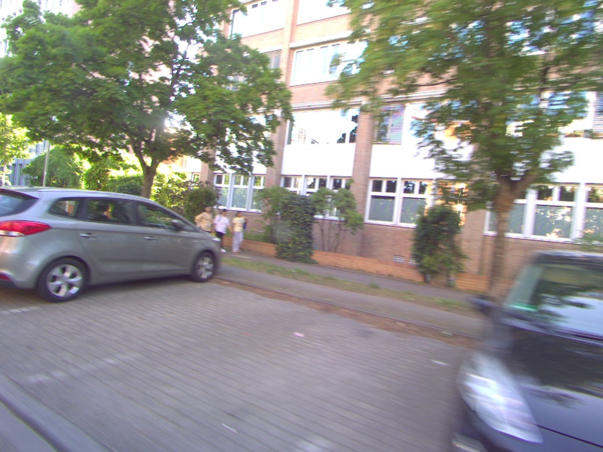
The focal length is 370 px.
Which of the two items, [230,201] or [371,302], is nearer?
[371,302]

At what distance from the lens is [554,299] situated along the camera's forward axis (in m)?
3.38

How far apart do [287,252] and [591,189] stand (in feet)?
39.6

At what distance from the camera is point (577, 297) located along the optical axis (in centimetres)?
325

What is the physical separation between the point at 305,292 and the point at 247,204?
1569cm

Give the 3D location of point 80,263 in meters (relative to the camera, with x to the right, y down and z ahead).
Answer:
(-3.33, 0.54, 5.84)

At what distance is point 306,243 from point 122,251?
26.7 ft

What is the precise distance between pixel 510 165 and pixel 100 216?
24.7 ft

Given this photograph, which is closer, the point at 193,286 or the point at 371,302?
the point at 371,302

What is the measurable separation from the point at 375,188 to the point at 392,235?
5006mm

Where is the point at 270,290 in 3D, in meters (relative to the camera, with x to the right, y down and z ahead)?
(-0.59, 1.21, 7.29)

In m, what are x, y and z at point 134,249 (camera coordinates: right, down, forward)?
(-2.78, 0.39, 6.41)

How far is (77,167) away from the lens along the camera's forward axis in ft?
111

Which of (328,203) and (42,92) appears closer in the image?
(42,92)

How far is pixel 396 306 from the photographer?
6949mm

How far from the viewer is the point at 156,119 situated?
37.3ft

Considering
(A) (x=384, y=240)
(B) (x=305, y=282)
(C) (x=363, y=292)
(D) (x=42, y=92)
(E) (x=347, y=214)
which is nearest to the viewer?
(C) (x=363, y=292)

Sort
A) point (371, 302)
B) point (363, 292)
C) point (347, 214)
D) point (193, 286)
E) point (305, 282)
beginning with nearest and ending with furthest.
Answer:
point (371, 302) < point (193, 286) < point (363, 292) < point (305, 282) < point (347, 214)

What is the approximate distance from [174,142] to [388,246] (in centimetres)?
1063

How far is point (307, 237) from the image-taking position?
1381cm

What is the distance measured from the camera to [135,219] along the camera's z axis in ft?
21.6

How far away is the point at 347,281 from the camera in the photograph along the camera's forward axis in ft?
31.7

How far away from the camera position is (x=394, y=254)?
1698 cm
